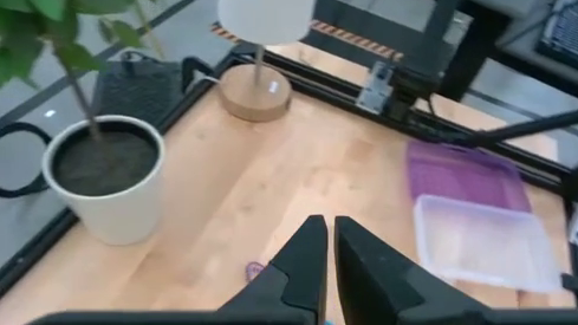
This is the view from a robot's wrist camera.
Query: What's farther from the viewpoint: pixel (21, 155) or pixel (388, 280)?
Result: pixel (21, 155)
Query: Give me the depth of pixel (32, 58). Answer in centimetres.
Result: approx. 26.3 cm
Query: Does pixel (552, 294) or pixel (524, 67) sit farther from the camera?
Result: pixel (524, 67)
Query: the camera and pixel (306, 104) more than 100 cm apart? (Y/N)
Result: N
